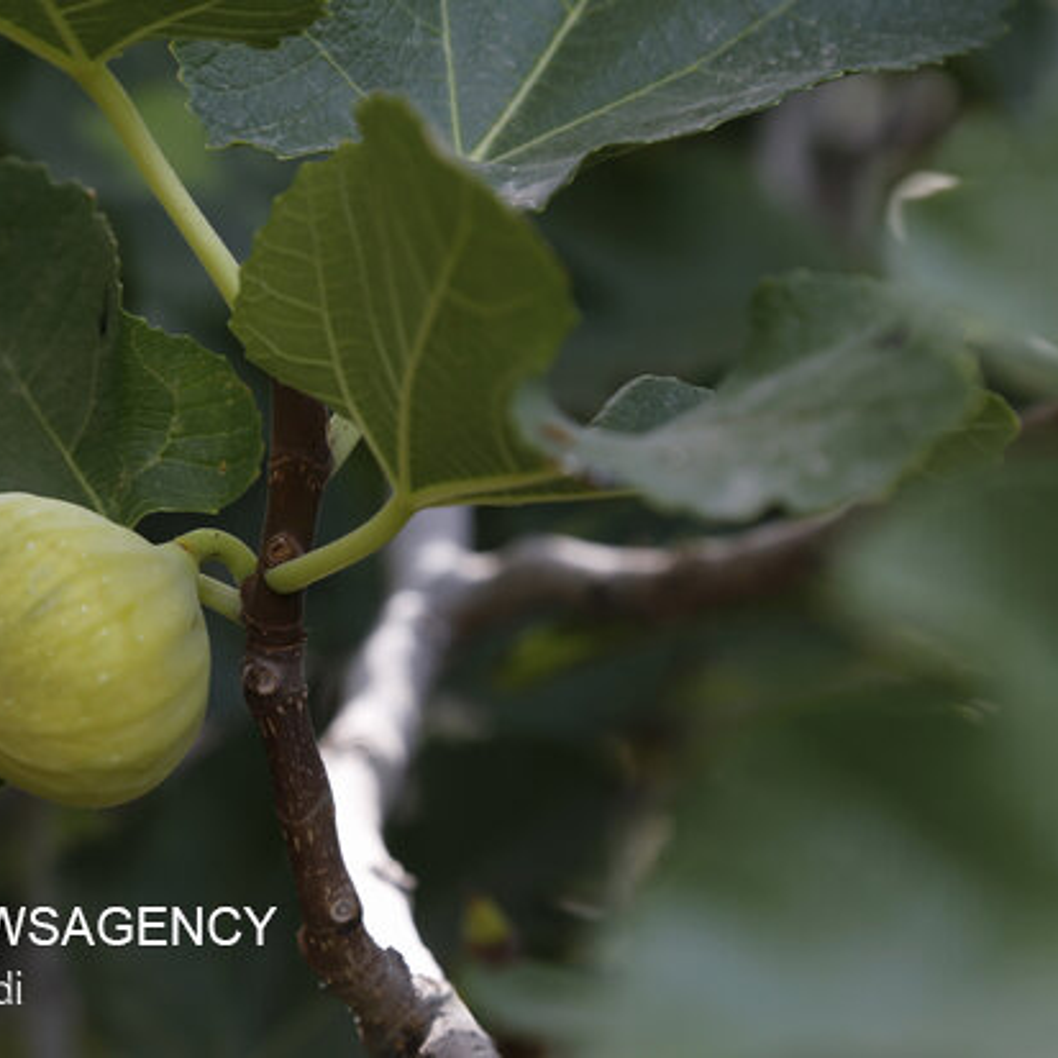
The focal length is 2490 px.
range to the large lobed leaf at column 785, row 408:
311mm.
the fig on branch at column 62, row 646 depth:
354mm.
